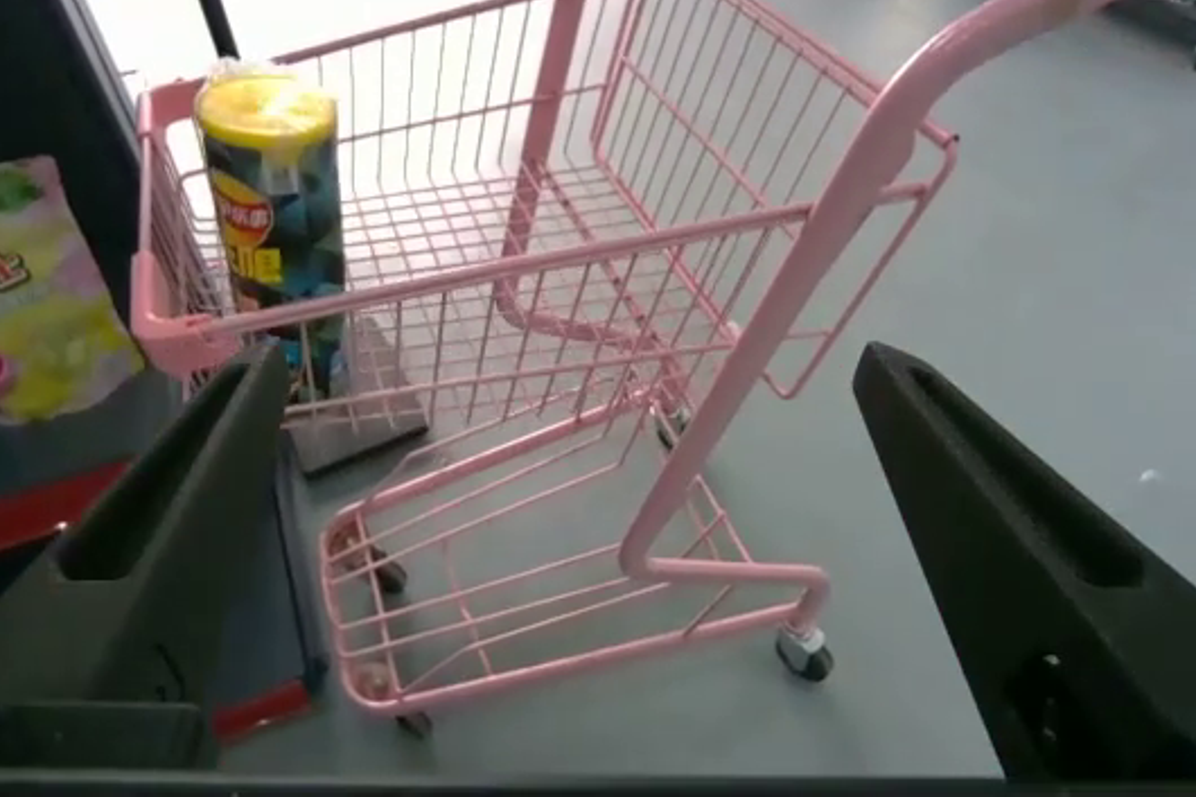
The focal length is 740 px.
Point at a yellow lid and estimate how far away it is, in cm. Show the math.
Pixel: (260, 109)
Opposite edges: (195, 110), (335, 110)
Apparent span = 335 - 195 = 140 px
True span ≈ 6.6 cm
Distance from the camera = focal length × true span / apparent span = 740 × 6.6 / 140 = 34.9 cm
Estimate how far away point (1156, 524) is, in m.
1.17
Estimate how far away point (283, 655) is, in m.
0.88
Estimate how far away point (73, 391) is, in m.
0.62
